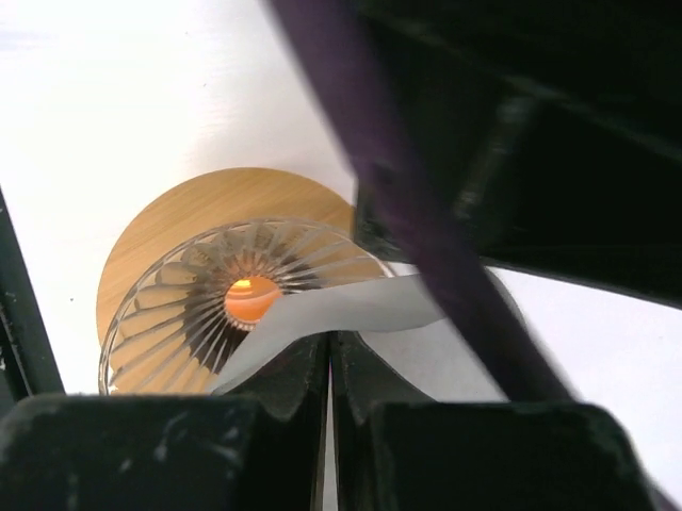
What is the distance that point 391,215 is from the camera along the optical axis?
0.285ft

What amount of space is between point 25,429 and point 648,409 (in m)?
0.607

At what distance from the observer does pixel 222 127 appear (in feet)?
0.921

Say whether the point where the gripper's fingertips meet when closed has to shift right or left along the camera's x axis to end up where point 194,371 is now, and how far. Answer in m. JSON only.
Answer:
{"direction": "left", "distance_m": 0.055}

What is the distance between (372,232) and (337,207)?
73 mm

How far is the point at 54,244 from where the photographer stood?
0.880 ft

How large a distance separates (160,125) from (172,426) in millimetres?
278

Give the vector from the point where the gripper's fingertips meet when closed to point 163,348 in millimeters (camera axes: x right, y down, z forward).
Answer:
(-66, 15, 14)

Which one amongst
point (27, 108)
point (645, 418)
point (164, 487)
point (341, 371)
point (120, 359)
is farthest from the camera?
point (645, 418)

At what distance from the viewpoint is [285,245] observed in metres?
0.167

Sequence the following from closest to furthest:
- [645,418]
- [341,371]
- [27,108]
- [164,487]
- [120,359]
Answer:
[164,487]
[341,371]
[120,359]
[27,108]
[645,418]

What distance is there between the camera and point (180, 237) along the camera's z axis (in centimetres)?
15.9

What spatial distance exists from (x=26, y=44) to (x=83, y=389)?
0.224 metres

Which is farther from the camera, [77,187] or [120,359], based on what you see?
[77,187]

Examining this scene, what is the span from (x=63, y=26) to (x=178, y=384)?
0.743 ft

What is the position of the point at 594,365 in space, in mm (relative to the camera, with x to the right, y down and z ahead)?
(266, 112, 434)

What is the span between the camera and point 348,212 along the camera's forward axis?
17.3cm

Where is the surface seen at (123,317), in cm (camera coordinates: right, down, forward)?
(-8.3, 2.3, 15.9)

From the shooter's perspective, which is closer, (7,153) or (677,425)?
(7,153)

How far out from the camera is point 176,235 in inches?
6.24

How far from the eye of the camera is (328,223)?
0.559ft

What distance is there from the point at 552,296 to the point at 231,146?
1.044ft

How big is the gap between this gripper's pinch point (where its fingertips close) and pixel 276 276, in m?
0.033

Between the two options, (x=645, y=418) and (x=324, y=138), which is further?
(x=645, y=418)

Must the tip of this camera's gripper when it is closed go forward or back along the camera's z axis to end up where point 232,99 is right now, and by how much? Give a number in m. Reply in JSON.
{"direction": "forward", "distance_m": 0.130}

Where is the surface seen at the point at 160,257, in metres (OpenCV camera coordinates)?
(-0.069, -0.001, 0.159)

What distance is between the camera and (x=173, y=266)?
16.0 centimetres
